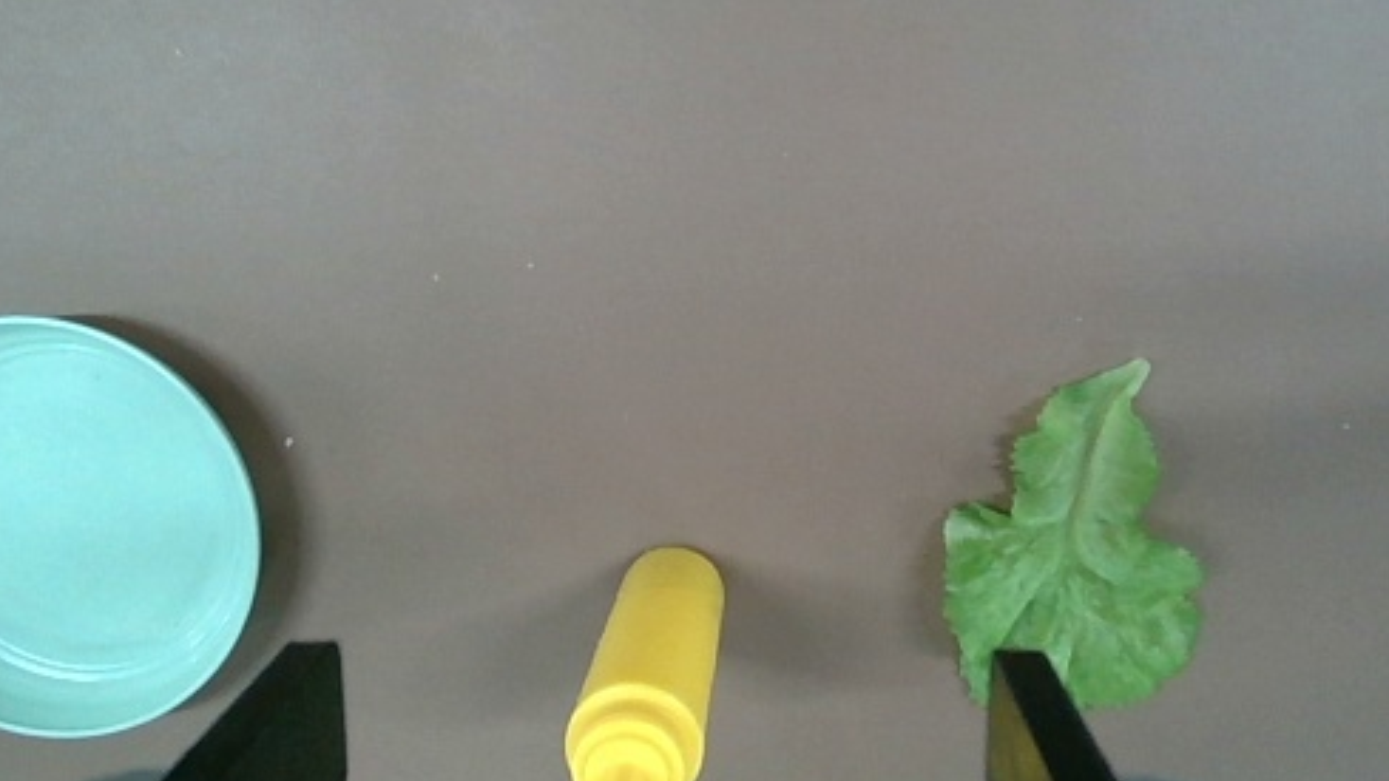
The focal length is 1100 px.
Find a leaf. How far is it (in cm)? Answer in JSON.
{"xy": [1060, 575], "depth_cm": 48.6}
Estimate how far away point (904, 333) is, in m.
0.487
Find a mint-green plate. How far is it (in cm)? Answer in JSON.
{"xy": [44, 504], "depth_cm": 51.0}
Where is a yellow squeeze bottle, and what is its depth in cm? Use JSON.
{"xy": [643, 702], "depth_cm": 37.2}
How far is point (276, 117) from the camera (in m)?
0.485
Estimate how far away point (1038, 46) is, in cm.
46.7
